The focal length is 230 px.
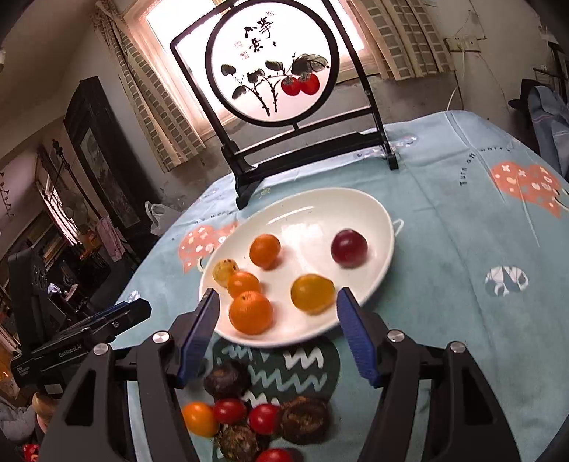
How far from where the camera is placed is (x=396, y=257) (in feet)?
0.756

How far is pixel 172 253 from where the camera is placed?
45.7cm

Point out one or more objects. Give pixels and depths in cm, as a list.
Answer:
- white oval plate (319, 203): 35.1 cm
- dark red plum (348, 248): 22.5 cm
- small orange fruit (199, 419): 14.0 cm
- yellow pear-like fruit (225, 268): 28.8 cm
- yellow-orange fruit (311, 293): 19.8 cm

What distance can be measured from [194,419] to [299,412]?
0.103 m

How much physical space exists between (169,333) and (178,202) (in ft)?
5.319

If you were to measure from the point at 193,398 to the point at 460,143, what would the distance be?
58.2 cm

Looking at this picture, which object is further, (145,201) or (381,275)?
(145,201)

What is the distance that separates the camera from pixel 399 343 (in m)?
0.068

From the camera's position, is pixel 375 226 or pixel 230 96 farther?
pixel 230 96

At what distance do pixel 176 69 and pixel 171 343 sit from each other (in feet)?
5.024

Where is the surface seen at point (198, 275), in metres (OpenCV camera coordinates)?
(-0.148, 0.076, 0.366)

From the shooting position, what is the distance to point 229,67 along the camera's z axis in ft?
1.296

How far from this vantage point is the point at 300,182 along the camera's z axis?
482 millimetres

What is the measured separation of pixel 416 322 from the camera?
6.39 inches

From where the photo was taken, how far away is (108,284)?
1.546 metres

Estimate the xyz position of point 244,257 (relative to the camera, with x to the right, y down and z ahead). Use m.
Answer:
(-0.062, 0.041, 0.346)

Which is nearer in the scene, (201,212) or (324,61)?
(324,61)

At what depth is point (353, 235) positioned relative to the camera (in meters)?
0.227
